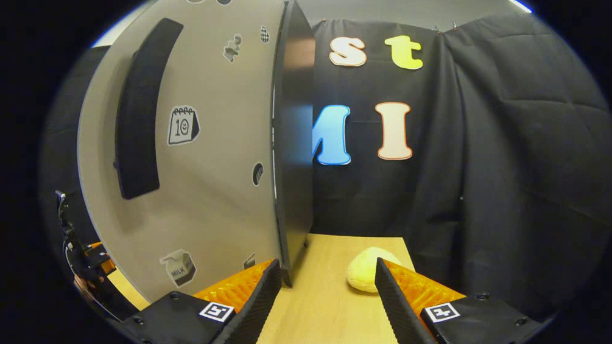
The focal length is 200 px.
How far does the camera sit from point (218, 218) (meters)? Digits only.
0.221
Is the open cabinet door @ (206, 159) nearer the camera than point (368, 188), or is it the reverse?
open cabinet door @ (206, 159)
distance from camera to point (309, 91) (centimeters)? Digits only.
54.4
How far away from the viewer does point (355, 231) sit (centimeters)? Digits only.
80.7
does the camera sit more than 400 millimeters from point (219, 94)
no
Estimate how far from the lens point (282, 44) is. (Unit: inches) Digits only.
12.0
